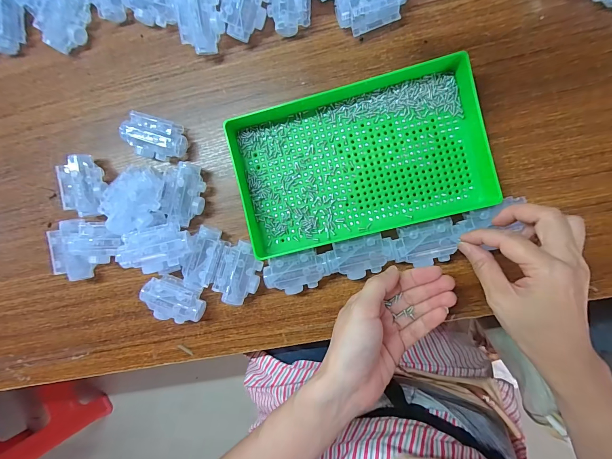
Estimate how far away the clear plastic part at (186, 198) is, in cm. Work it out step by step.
Endpoints: (182, 161), (182, 227)
Actual span ≈ 7.4 cm
Span in the image = 227 - 161 = 66 px
Focal length ≈ 310 px
Depth = focal length × actual span / span in the image = 310 × 7.4 / 66 = 34.8 cm
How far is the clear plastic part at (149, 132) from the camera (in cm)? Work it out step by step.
Endpoints: (119, 128), (188, 148)
Actual span ≈ 8.1 cm
Span in the image = √((188 - 119)² + (148 - 128)²) = 72 px
Depth = focal length × actual span / span in the image = 310 × 8.1 / 72 = 34.9 cm
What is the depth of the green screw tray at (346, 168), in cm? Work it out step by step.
Endpoints: (237, 184), (485, 125)
Actual span ≈ 26.6 cm
Span in the image = √((485 - 237)² + (184 - 125)²) = 255 px
Depth = focal length × actual span / span in the image = 310 × 26.6 / 255 = 32.3 cm
